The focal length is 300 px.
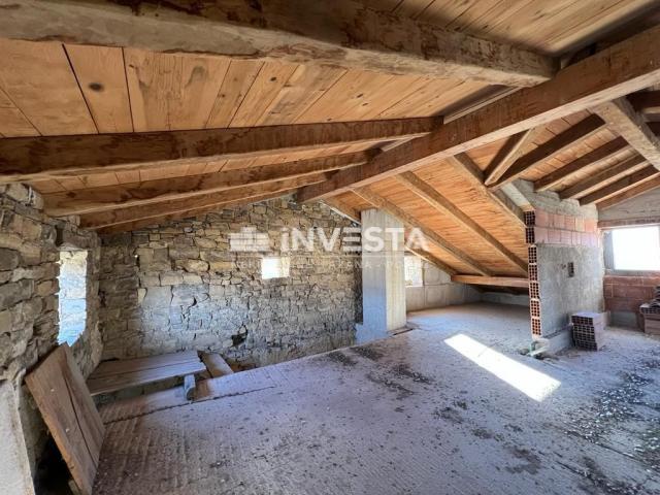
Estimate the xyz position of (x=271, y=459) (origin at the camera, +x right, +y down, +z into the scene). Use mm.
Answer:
(-414, 1507, 2115)

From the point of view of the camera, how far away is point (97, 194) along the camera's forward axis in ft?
7.22

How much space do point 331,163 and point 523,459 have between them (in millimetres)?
2829

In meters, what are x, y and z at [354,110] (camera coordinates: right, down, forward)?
(0.15, -0.83, 1.80)

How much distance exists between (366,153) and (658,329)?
5.91 metres

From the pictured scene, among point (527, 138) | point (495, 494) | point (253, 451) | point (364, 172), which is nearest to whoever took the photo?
point (495, 494)

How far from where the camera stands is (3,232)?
1.56 metres

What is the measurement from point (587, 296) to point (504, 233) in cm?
198

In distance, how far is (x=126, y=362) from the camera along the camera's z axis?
3676mm

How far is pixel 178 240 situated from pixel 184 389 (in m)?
2.01

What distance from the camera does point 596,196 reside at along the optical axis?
188 inches

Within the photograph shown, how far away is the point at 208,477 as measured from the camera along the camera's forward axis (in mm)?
1954

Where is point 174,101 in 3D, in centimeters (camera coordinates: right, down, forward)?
(-65, -61, 124)

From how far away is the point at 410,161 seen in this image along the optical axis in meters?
2.77

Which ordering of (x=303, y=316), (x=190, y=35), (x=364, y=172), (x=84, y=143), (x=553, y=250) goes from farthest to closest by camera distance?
(x=303, y=316)
(x=553, y=250)
(x=364, y=172)
(x=84, y=143)
(x=190, y=35)

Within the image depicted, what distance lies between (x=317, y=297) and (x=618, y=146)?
14.7ft

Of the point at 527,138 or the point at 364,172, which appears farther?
the point at 364,172

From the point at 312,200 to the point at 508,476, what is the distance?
413cm

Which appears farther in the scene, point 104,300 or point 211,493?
point 104,300

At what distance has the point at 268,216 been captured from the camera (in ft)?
16.3

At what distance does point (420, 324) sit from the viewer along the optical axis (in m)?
5.72

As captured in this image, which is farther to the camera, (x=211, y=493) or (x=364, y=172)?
(x=364, y=172)

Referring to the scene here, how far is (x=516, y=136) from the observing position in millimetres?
2770
